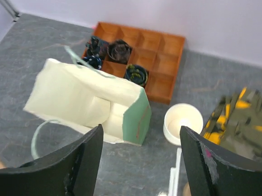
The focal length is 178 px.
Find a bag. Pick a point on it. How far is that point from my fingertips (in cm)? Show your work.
Where the fingertips would meet: at (141, 129), depth: about 14.9 cm
Bag: at (86, 102), depth: about 56.2 cm
Forward = object depth - fingertip depth = 56.2 - 14.9 = 41.3 cm
Right of the fingertips: about -18.0 cm
Down from the fingertips: about -2.9 cm
Distance = sqrt(forward^2 + right^2 + down^2) = sqrt(41.3^2 + (-18.0)^2 + (-2.9)^2) = 45.1 cm
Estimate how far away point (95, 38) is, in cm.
61.9
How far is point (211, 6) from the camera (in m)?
0.517
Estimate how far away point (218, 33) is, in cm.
59.2
